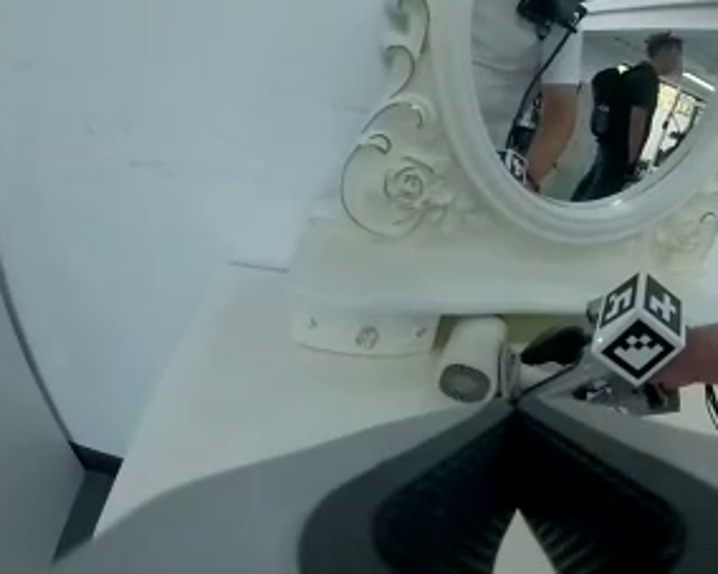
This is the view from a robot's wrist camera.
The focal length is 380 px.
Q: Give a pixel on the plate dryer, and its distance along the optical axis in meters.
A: Not in view.
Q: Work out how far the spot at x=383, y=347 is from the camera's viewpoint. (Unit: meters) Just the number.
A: 0.475
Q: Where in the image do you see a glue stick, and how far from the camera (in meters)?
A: Glue stick not found.
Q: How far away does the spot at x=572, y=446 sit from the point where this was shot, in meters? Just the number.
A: 0.078
